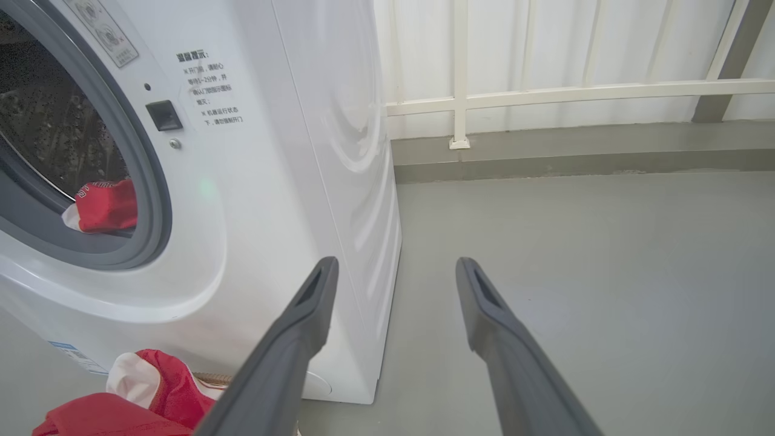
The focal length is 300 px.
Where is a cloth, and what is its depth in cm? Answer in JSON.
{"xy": [100, 212], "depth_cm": 36.7}
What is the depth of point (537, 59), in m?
0.884
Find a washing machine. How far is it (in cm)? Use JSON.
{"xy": [203, 97], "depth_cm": 18.9}
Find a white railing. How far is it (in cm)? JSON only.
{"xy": [711, 86], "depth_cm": 83.1}
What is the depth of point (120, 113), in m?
0.223
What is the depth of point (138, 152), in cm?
24.2
